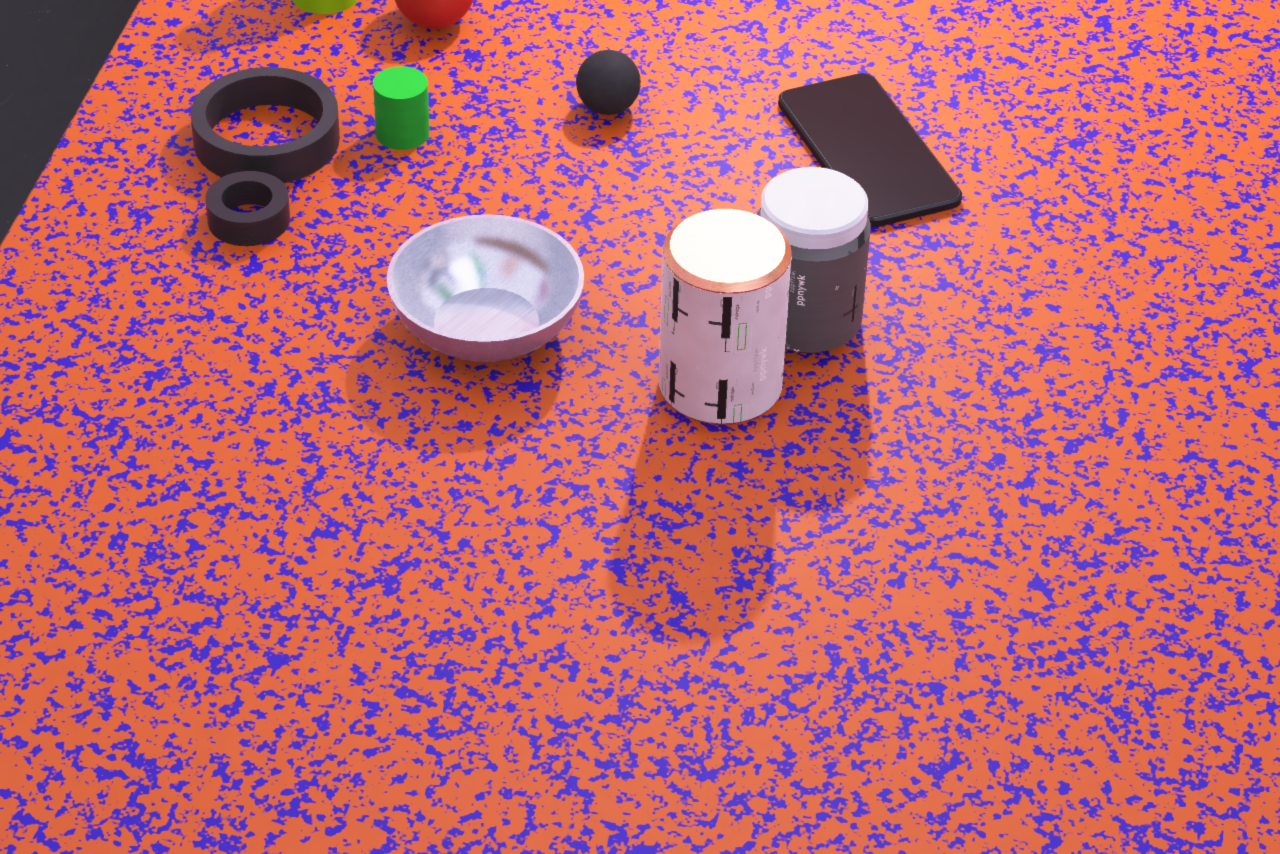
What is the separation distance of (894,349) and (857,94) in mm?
247

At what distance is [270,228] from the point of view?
1.894 meters

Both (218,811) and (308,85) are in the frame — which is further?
(308,85)

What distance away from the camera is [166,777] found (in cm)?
157.7

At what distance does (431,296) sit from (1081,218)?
0.422 meters

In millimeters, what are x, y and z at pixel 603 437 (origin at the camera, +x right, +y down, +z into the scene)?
(-21, 6, 1774)

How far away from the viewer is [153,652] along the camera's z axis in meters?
1.642

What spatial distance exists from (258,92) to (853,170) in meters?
0.396

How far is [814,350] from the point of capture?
1.824 metres

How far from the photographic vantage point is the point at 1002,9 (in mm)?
2102

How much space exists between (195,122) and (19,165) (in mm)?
1527

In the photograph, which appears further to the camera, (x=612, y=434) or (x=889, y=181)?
(x=889, y=181)

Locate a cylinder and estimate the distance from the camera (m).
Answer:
[401,108], 1.949 m

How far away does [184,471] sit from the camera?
1746 millimetres

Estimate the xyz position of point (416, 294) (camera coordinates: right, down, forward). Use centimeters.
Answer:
(-13.6, -8.1, 184.3)

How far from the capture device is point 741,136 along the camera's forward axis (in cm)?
199.0

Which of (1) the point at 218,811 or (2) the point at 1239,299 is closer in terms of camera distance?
(1) the point at 218,811

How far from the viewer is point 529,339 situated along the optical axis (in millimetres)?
1783
